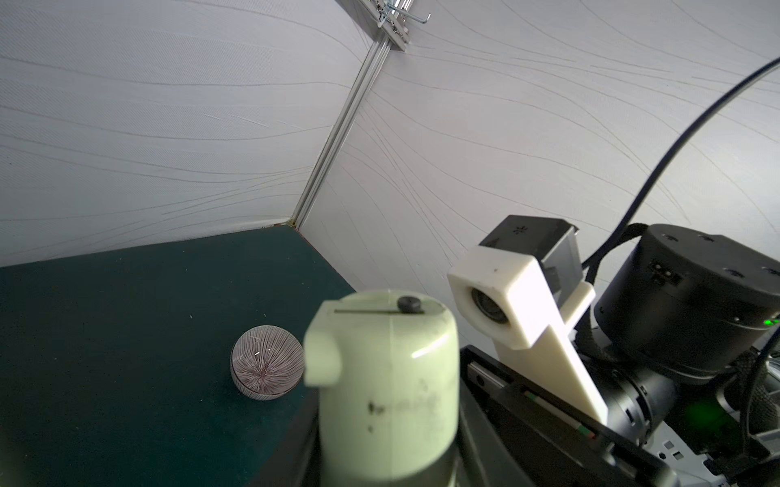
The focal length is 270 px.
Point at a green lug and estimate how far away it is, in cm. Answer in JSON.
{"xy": [321, 358], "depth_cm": 6.6}
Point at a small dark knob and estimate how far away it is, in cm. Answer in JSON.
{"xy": [410, 302], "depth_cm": 7.4}
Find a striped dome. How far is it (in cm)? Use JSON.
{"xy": [268, 362], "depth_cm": 45.8}
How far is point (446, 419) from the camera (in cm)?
6.8
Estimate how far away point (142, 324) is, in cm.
41.2
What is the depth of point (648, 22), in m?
0.485
